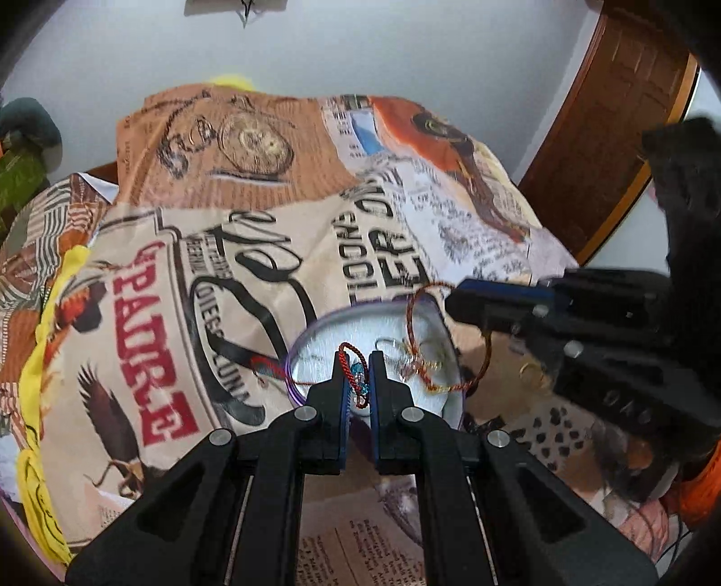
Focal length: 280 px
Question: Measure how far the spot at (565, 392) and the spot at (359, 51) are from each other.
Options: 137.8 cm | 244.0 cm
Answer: 137.8 cm

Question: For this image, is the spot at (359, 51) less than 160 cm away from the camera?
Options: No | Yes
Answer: Yes

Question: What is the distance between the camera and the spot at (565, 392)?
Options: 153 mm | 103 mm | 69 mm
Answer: 69 mm

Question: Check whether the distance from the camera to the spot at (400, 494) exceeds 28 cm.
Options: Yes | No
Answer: No

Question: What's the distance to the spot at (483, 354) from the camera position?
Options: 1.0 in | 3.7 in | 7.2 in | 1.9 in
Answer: 7.2 in

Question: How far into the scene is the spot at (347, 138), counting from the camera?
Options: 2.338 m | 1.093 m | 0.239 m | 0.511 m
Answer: 0.511 m

